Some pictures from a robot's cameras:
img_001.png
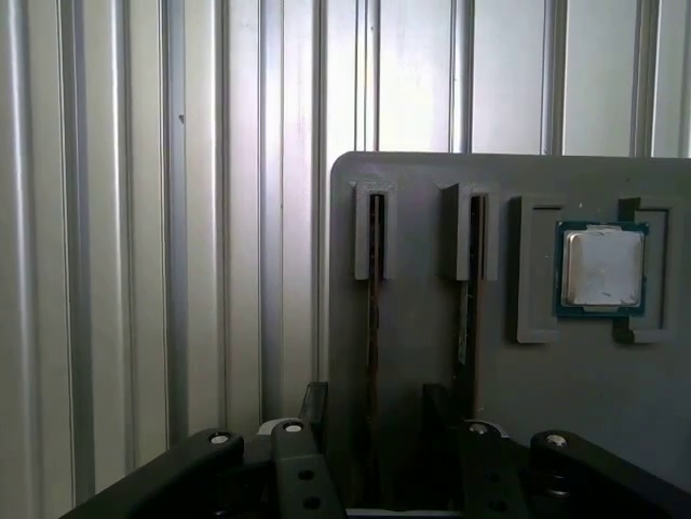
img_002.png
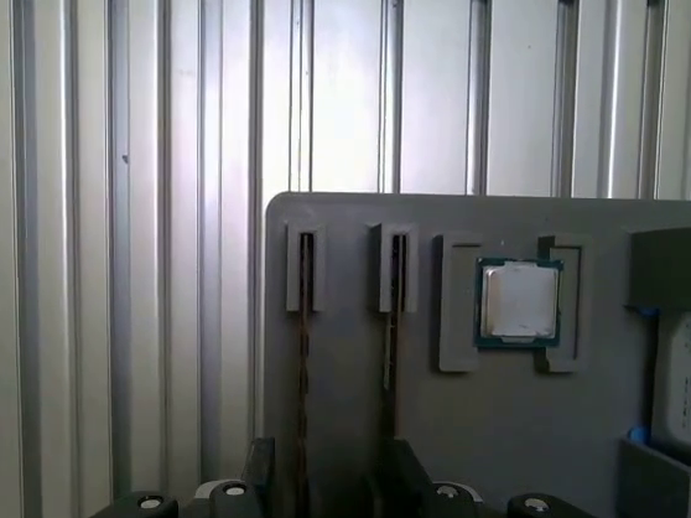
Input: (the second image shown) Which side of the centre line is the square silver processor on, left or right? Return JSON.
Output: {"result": "right"}
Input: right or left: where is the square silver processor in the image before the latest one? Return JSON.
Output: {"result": "right"}
